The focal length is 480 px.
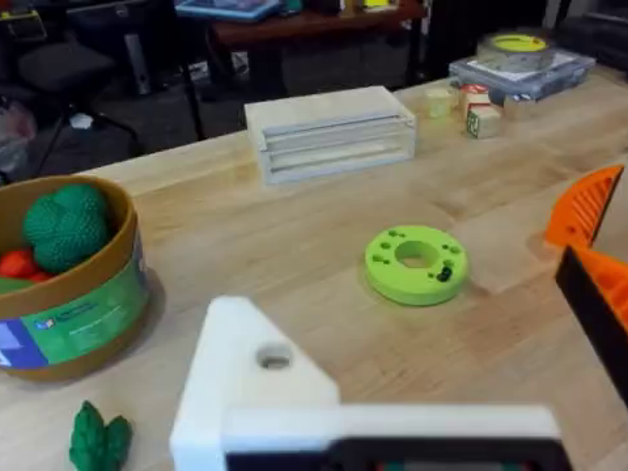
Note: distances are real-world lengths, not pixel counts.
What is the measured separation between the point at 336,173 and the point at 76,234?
0.298 meters

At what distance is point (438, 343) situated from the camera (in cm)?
35.8

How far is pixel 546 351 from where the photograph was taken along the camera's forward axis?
0.346 m

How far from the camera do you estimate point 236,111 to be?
111.06 inches

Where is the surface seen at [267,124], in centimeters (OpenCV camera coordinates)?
(-5.2, -12.6, 54.7)

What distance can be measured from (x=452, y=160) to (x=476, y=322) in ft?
0.848

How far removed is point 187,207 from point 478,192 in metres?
0.315

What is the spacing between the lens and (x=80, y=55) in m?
2.308

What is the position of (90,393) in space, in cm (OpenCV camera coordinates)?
(-15.7, 11.2, 34.4)

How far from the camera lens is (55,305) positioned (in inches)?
11.91

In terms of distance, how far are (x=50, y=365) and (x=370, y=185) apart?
34.9 cm

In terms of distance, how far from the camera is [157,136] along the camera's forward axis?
8.811 ft

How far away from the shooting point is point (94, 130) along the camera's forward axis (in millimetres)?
2776

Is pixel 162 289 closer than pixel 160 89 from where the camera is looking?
Yes

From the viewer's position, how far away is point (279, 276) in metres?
0.426

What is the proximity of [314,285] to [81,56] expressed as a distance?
2.338 meters

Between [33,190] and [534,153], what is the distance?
52.8 centimetres

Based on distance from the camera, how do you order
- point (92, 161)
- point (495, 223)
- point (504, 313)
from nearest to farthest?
point (504, 313), point (495, 223), point (92, 161)

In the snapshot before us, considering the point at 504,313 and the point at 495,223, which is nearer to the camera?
the point at 504,313

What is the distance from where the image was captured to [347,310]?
390 millimetres

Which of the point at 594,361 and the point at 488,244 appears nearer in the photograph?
the point at 594,361

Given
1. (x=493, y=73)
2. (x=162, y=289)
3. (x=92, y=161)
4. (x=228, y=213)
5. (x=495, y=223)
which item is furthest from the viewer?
(x=92, y=161)

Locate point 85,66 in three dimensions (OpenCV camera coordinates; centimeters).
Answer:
(-102.4, -76.2, 220.6)
